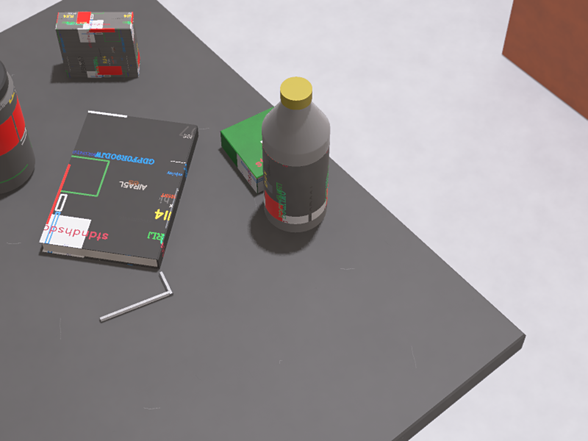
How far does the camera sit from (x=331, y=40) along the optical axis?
229.6 centimetres

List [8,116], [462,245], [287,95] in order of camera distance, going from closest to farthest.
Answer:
[287,95] → [8,116] → [462,245]

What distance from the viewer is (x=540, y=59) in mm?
2178

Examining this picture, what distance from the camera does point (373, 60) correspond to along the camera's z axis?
2261mm

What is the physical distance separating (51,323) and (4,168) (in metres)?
0.176

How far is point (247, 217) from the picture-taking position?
1161 mm

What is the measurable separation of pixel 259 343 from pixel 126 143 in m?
0.280

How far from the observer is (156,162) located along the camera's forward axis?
3.873 feet

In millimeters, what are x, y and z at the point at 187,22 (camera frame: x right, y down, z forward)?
(-223, -416, 2325)

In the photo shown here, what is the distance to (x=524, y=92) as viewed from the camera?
2.210m

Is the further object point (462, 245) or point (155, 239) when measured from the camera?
point (462, 245)

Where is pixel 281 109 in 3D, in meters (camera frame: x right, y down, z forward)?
(-0.011, -0.104, 1.036)

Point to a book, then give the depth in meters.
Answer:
(121, 189), 1.159 meters

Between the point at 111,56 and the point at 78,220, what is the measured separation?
218 mm

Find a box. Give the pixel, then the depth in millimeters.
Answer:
[98,44], 1234 millimeters

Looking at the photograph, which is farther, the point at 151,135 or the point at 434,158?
the point at 434,158

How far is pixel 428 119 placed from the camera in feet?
7.112

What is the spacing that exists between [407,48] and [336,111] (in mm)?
229

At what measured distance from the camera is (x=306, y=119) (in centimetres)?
103.4
